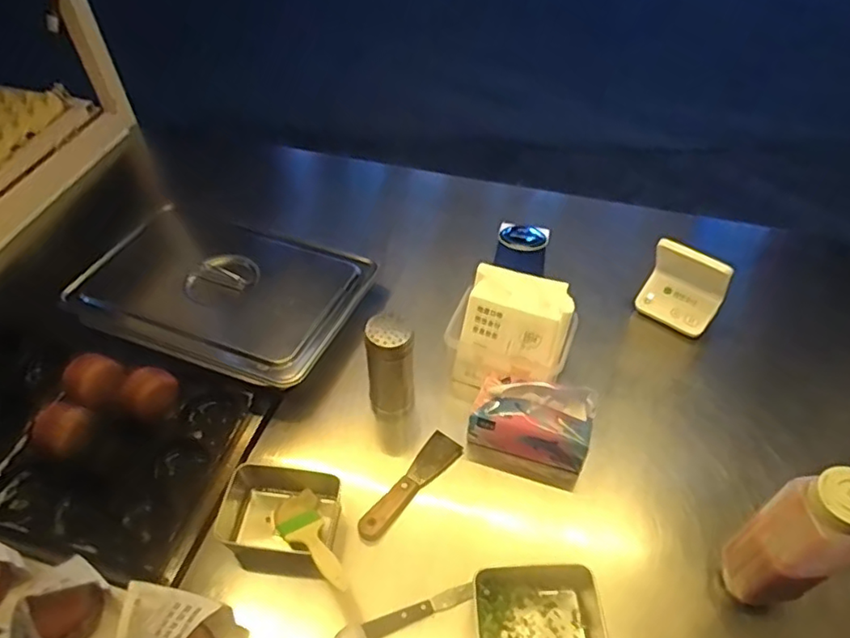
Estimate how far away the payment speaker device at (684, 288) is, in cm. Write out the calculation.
Endpoints: (649, 274), (721, 306)
Real span ≈ 12.0 cm
Apparent span = √((721 − 649)² + (306 − 274)²) = 79 px
Focal length ≈ 590 px
Distance = focal length × real span ÷ apparent span = 590 × 12.0 ÷ 79 = 89.6 cm
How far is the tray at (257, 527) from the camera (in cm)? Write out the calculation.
Endpoints: (215, 520), (339, 520)
Real span ≈ 15.1 cm
Apparent span = 339 − 215 = 124 px
Distance = focal length × real span ÷ apparent span = 590 × 15.1 ÷ 124 = 71.8 cm
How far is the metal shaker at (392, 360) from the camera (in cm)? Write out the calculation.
Endpoints: (386, 313), (389, 420)
Real span ≈ 14.4 cm
Apparent span = √((389 − 386)² + (420 − 313)²) = 107 px
Distance = focal length × real span ÷ apparent span = 590 × 14.4 ÷ 107 = 79.4 cm
